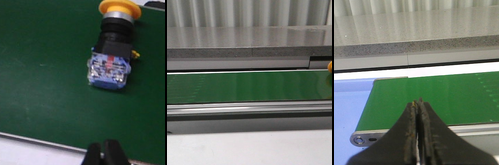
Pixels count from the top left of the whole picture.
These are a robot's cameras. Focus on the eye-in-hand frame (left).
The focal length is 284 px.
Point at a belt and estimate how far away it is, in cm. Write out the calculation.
Pixel: (4, 53)
Endpoints: (72, 145), (99, 0)
Apparent size = sqrt((99 - 72)**2 + (145 - 0)**2) = 147 px
Actual size ~ 14.3 cm
Depth = focal length * actual size / apparent size = 284 * 14.3 / 147 = 27.6 cm
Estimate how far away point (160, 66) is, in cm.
26.7
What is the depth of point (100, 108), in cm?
25.4
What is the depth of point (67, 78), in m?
0.26
